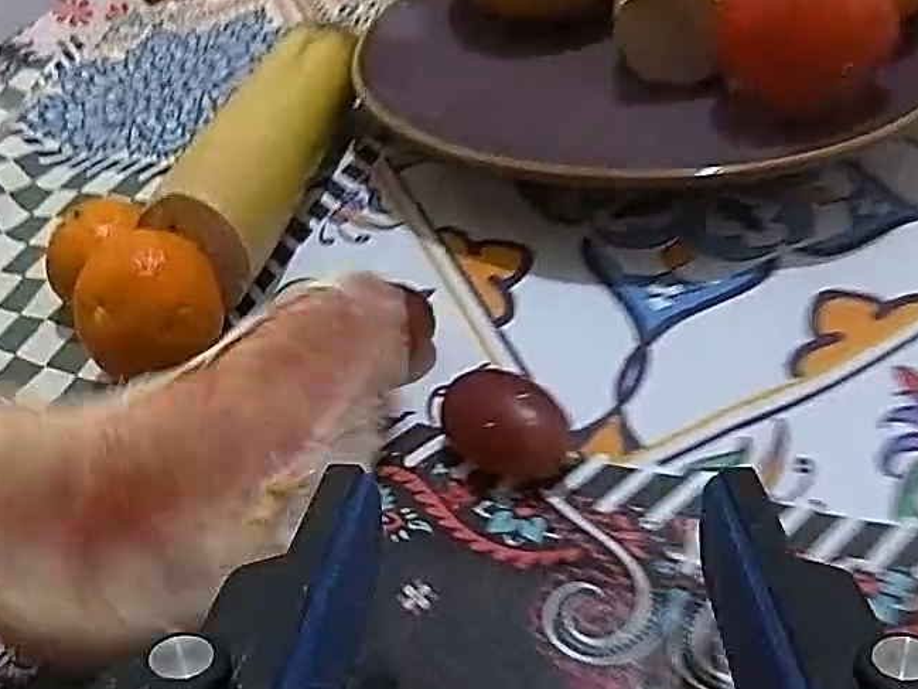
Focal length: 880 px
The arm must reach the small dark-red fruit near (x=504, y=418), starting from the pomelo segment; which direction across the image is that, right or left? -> right
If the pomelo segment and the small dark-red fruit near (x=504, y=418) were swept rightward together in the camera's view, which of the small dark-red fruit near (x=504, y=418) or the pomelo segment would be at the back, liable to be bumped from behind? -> the pomelo segment
